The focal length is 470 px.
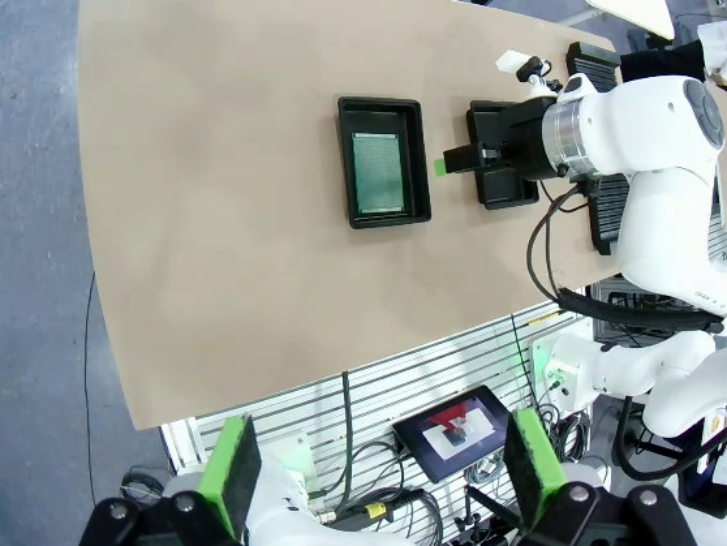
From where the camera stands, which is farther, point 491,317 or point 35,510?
point 35,510

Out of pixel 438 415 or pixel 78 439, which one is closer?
pixel 438 415

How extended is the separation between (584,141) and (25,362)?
1.527 metres

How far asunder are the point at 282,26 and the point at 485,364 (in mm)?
777

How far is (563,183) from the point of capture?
929 mm

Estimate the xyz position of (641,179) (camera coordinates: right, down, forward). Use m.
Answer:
(0.256, -0.088, 0.378)

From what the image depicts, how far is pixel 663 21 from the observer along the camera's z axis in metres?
1.169

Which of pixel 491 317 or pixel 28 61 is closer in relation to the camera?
pixel 491 317

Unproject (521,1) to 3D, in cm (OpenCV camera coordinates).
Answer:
(80.8, -140.5, 206.3)

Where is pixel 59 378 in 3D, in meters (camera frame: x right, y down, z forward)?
(-0.953, 0.325, 1.235)

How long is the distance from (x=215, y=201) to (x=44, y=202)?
0.995m

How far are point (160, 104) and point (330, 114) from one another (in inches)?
9.87

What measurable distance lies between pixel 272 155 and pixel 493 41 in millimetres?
537

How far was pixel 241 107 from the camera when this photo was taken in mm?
602

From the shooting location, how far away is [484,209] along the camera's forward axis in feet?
2.789

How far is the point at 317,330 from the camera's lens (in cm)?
67.1

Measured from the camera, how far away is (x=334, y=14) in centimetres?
67.2

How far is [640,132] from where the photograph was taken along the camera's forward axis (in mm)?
349

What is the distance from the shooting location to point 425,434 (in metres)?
0.854

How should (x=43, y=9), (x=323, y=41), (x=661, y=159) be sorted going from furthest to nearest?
1. (x=43, y=9)
2. (x=323, y=41)
3. (x=661, y=159)

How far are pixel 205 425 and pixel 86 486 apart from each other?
1009 mm

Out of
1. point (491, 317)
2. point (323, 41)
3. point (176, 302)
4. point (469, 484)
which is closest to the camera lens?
point (176, 302)

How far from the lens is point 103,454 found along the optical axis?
130.7 centimetres
